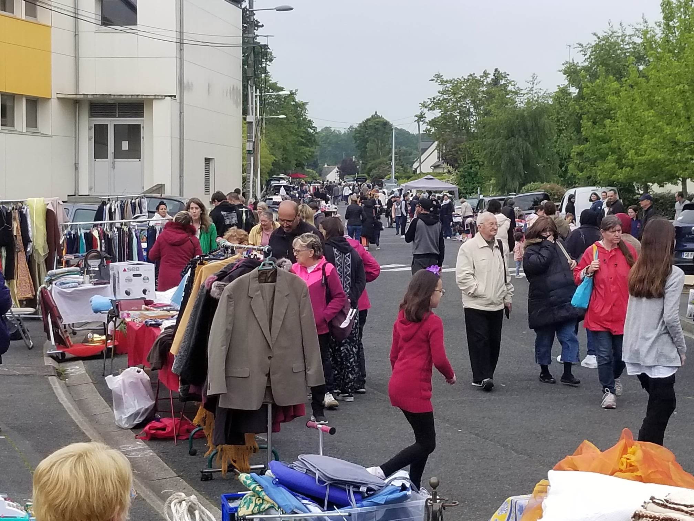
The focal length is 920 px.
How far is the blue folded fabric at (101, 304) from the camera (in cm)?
1064.1
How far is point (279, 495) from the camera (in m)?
4.406
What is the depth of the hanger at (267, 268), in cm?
676.2
